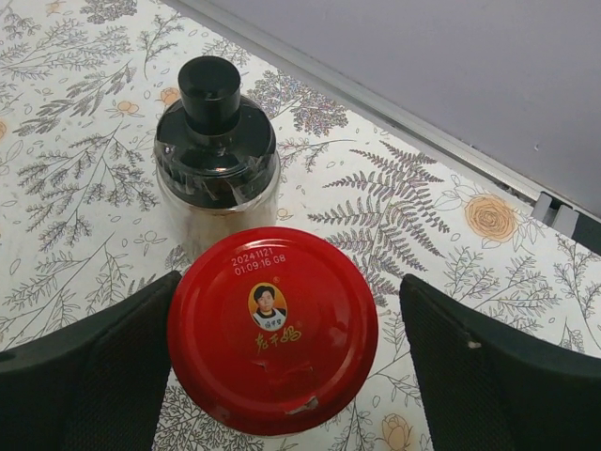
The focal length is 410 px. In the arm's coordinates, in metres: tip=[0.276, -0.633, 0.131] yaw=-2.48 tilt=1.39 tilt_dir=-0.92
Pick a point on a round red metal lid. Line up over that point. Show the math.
Round red metal lid: pixel (273, 317)
Going straight down, the gripper lands at: (293, 281)
Gap right in the image ≈ -0.007 m
Gap up in the image ≈ -0.020 m
Image right, in the arm's axes = (cos(yaw), sin(yaw)) = (cos(-2.48), sin(-2.48)) = (-0.789, -0.614)
Image up, in the arm's axes = (-sin(yaw), cos(yaw)) = (0.614, -0.789)
Move = gap right * image right + gap up * image up = -0.007 * (-0.789, -0.614) + (-0.020) * (0.614, -0.789) = (-0.007, 0.020) m
Target = tip + move = (0.276, -0.633) + (-0.007, 0.020) = (0.269, -0.613) m
Distance to move = sqrt((-0.007)^2 + 0.020^2) = 0.021 m
Lined up to begin with (within 0.02 m)? 0.021 >= 0.02, so no
